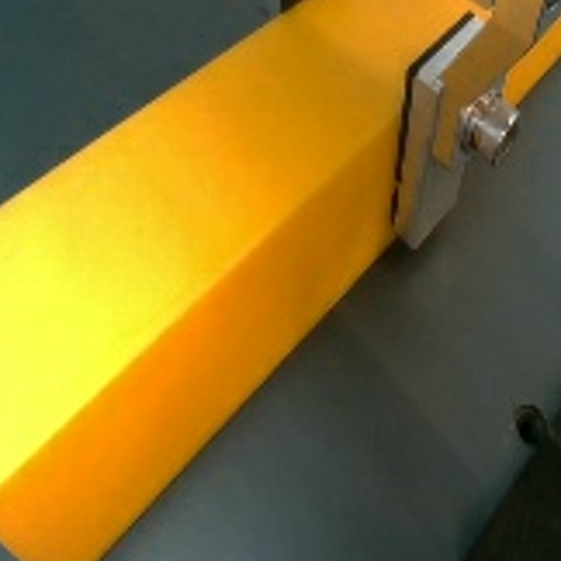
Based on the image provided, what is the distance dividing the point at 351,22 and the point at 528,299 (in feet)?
0.23

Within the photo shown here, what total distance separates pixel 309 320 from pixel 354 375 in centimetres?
1.4

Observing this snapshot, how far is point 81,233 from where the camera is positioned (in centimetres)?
9.7

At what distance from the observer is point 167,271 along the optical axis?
0.305ft

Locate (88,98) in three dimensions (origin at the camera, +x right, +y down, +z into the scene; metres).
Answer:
(-0.059, -0.042, 0.172)

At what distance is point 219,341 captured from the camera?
10.2 centimetres

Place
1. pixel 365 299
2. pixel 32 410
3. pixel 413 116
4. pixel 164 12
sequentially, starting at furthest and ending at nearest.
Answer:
pixel 164 12 > pixel 365 299 > pixel 413 116 > pixel 32 410

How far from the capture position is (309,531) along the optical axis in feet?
0.36

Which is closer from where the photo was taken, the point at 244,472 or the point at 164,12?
the point at 244,472

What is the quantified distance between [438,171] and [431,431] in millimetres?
44

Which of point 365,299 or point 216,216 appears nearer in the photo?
point 216,216

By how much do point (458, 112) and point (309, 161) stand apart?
31 mm

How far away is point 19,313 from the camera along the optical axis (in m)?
0.09

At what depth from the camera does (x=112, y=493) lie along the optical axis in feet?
0.33

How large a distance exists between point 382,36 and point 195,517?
8.9 cm

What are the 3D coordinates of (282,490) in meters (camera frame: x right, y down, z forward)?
(0.001, 0.033, 0.115)

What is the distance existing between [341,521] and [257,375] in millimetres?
29

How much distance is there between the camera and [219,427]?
0.12m

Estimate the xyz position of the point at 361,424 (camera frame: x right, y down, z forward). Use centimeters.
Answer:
(1.8, 2.4, 12.1)

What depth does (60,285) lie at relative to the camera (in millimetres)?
92

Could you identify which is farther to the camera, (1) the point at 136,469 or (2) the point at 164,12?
(2) the point at 164,12

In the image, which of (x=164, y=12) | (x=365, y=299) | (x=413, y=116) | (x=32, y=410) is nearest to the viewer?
(x=32, y=410)

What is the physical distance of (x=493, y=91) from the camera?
0.10m
